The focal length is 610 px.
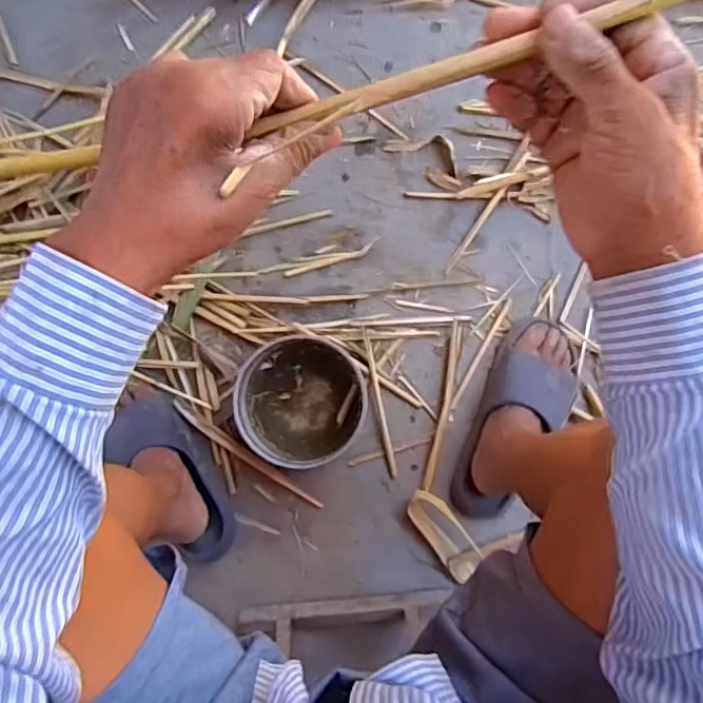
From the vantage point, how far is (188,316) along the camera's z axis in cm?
81.7

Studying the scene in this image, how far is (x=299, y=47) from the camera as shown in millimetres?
849

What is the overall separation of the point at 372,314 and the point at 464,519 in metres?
0.301

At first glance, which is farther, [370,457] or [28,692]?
[370,457]

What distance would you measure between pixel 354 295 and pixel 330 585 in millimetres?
392

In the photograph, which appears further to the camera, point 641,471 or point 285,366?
point 285,366

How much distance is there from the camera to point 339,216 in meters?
0.822

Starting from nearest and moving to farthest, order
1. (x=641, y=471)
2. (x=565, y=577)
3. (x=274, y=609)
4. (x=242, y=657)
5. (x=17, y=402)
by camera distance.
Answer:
1. (x=17, y=402)
2. (x=641, y=471)
3. (x=565, y=577)
4. (x=242, y=657)
5. (x=274, y=609)

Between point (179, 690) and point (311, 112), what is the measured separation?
0.379 meters

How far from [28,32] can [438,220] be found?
0.600 meters

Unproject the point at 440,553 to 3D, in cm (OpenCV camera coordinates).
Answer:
(11.8, 26.9, 79.7)

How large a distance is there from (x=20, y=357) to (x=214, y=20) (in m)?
0.732

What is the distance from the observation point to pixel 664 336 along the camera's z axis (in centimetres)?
28.5

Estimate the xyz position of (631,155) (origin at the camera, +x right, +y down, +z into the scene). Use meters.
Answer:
(0.121, -0.085, 0.260)

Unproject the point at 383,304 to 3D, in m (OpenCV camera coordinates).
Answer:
(0.044, -0.064, 0.827)

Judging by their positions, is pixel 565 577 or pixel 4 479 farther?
pixel 565 577

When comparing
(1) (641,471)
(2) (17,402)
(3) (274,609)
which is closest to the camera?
(2) (17,402)

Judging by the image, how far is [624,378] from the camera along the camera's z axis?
30.4 centimetres

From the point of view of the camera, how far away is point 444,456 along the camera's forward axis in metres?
0.811

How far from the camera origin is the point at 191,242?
276 mm

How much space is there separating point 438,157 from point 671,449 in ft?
2.036

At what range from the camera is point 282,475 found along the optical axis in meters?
0.820

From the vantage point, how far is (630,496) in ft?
1.030
